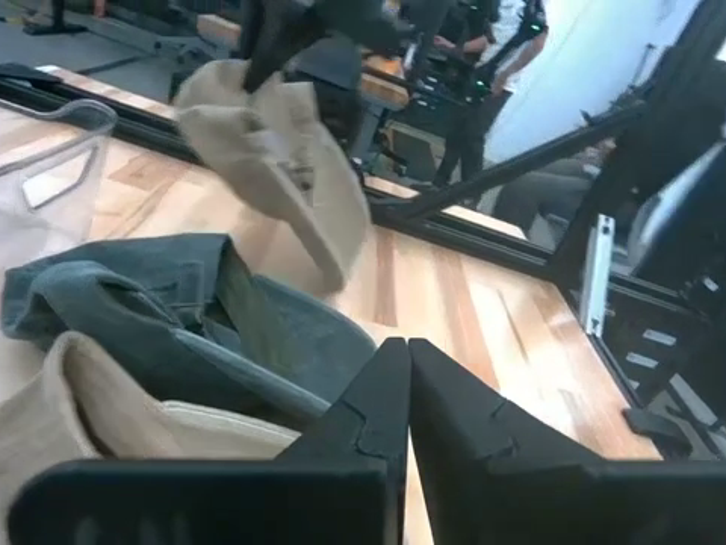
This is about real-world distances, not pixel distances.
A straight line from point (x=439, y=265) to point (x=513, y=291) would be 0.10m long.
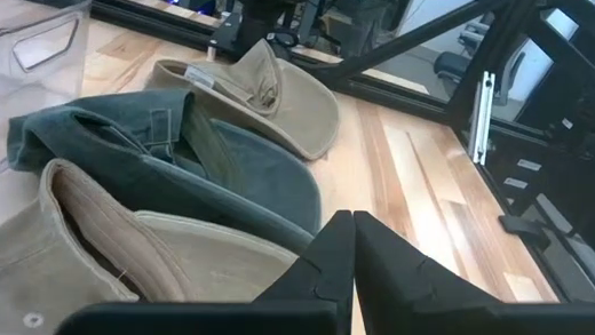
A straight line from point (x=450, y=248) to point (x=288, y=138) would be 0.20m long.
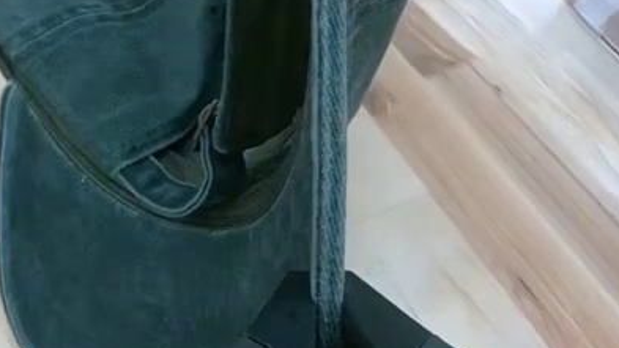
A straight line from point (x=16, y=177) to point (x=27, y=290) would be 0.05m long.
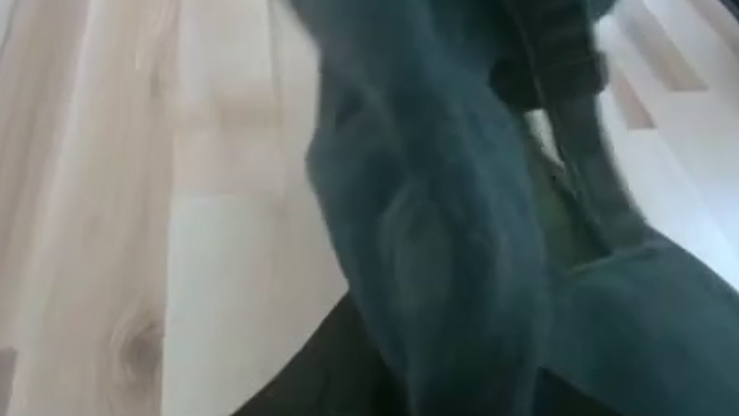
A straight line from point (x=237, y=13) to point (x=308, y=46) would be 0.04m long.
